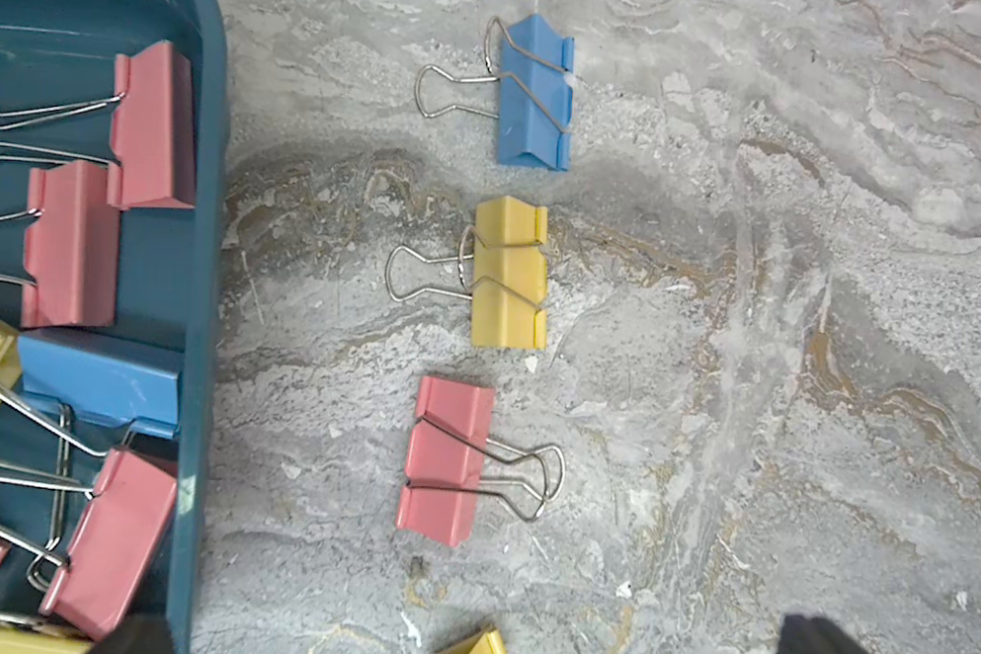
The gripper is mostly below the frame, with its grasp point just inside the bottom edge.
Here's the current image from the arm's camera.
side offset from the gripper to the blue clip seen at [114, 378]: left 12cm
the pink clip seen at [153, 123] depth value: 22cm
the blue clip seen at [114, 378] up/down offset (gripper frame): down 4cm
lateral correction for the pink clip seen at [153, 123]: left
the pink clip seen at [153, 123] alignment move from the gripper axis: left 11cm; up 3cm
